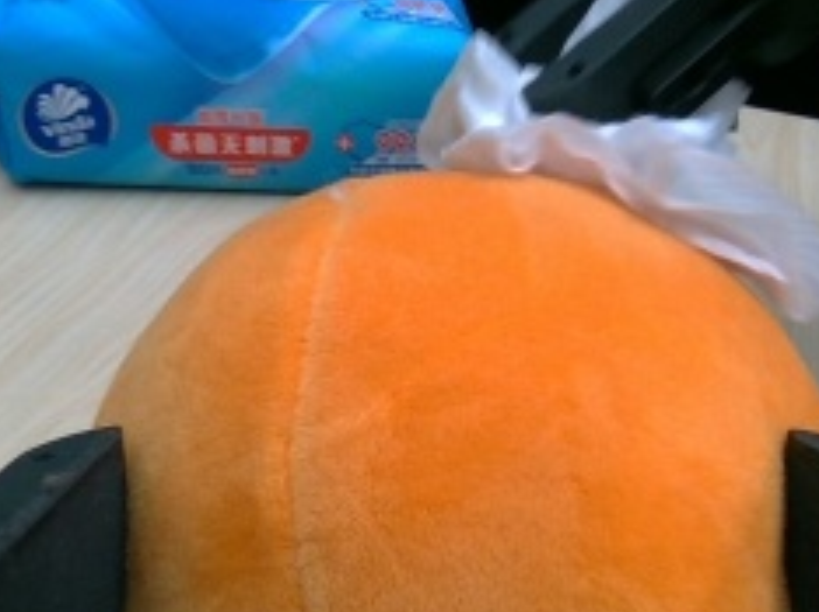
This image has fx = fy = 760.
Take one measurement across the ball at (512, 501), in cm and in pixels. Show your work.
Real size ≈ 7.4 cm
Opposite edges: (134, 501), (778, 501)
Size in pixels = 778 − 134 = 644 px
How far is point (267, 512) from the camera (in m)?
0.078
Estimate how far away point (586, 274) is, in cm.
9.1
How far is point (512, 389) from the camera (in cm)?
8.1
